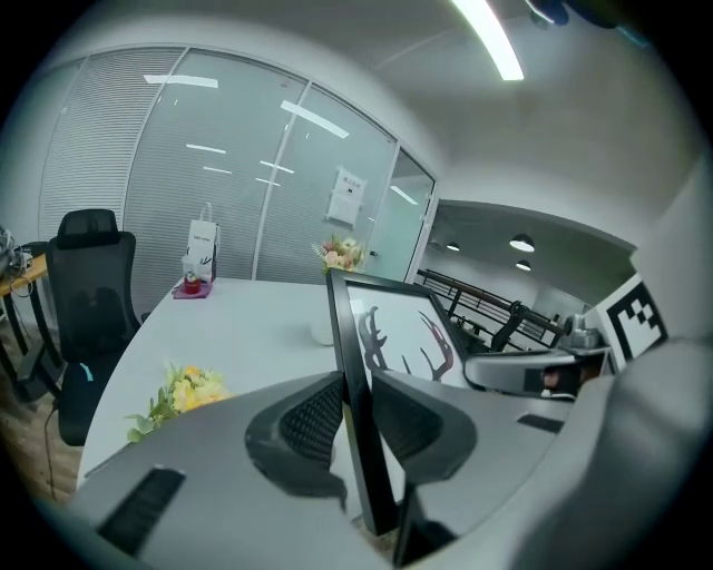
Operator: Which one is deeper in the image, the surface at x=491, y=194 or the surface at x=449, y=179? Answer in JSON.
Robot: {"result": "surface at x=449, y=179"}
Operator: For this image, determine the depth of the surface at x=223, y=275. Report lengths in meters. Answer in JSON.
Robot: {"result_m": 1.16}
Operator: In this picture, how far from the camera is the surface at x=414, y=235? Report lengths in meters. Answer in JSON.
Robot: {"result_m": 2.36}
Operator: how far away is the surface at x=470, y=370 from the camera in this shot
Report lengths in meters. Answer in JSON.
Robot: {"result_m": 0.13}
